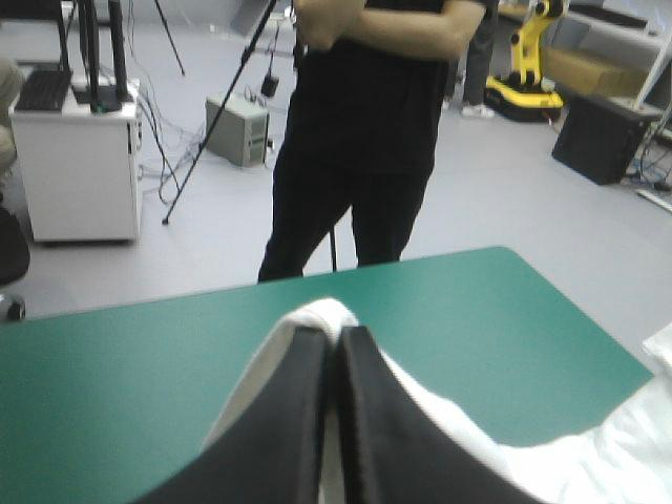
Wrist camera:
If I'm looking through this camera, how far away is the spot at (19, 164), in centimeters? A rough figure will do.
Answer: 191 cm
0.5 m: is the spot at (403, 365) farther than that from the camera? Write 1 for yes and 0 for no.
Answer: 1
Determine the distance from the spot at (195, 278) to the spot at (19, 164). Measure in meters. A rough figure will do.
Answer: 0.75 m
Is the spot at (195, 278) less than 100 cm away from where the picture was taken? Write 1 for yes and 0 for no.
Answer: 0
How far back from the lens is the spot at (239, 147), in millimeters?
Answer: 2819 mm
